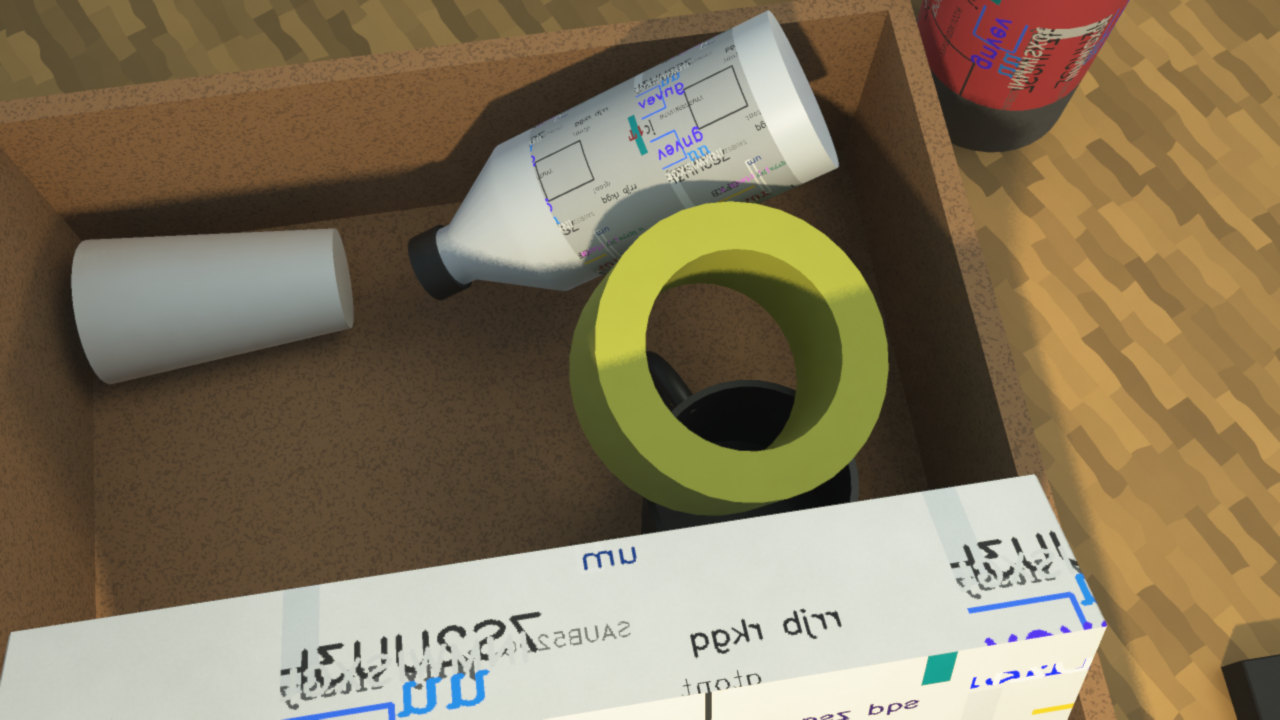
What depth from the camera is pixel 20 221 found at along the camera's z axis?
55.1 centimetres

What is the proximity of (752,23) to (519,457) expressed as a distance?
0.226 m

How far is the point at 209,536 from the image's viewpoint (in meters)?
0.585

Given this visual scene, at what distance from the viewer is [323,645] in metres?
0.360

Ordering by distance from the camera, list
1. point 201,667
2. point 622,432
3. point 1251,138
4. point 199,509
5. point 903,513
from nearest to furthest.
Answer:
1. point 201,667
2. point 903,513
3. point 622,432
4. point 199,509
5. point 1251,138

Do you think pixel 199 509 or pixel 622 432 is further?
pixel 199 509

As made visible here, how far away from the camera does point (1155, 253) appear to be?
649 mm

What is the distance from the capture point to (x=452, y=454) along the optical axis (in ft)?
1.972

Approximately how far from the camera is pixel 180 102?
0.534 metres

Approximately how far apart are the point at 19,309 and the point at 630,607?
320mm

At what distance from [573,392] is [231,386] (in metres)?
0.201

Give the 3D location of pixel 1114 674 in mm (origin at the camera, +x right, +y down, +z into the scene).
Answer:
(210, 139, 573)

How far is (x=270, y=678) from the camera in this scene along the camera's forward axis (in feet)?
1.159

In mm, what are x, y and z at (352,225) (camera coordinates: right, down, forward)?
(-143, -67, 643)

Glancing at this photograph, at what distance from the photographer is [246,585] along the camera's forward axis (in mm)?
577

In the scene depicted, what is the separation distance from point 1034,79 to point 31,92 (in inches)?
19.87

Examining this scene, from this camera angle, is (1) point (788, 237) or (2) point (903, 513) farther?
(1) point (788, 237)
